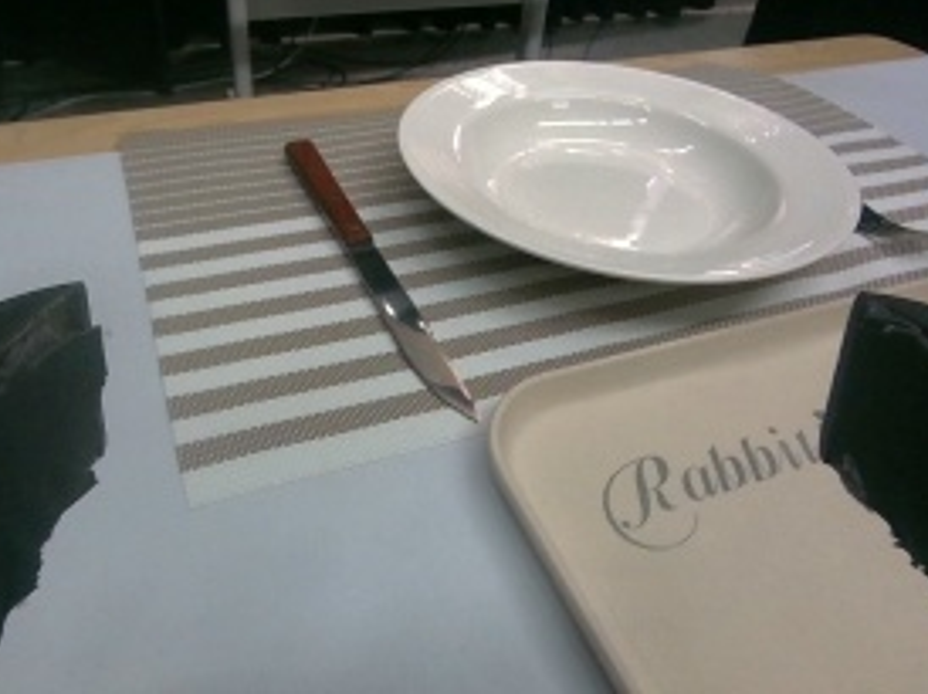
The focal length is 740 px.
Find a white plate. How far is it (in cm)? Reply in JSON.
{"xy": [628, 167], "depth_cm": 39.8}
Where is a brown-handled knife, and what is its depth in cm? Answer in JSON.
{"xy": [381, 272], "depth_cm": 31.8}
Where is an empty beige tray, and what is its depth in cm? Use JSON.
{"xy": [723, 556], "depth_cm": 21.8}
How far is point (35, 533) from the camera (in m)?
0.077
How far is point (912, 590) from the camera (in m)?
0.212
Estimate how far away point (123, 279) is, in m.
0.315
